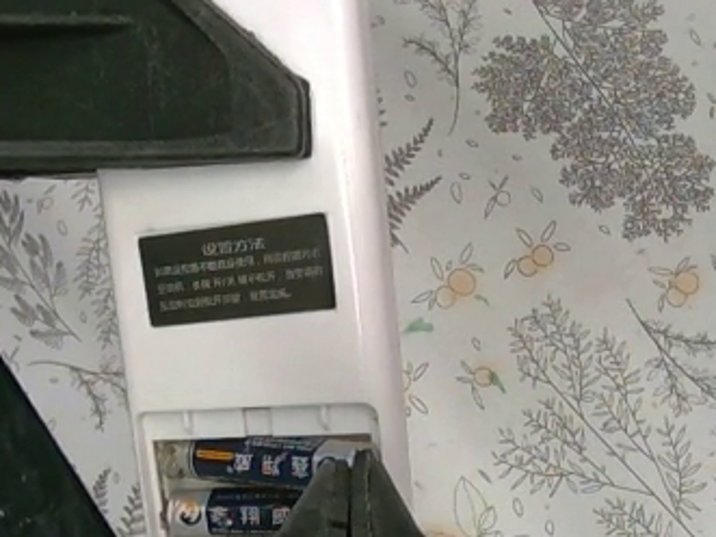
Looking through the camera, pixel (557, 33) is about 0.395 m away.
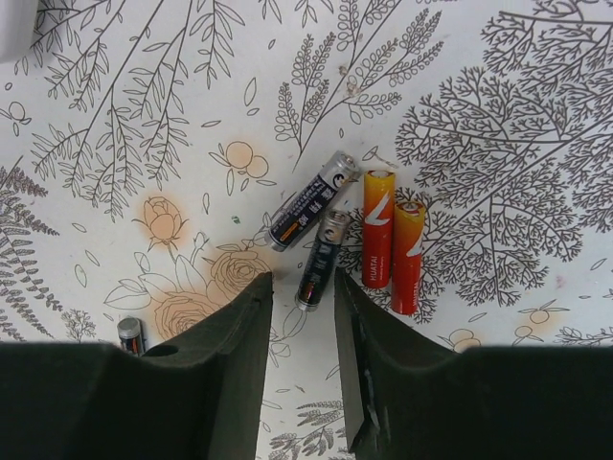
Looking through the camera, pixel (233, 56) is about 0.118 m away.
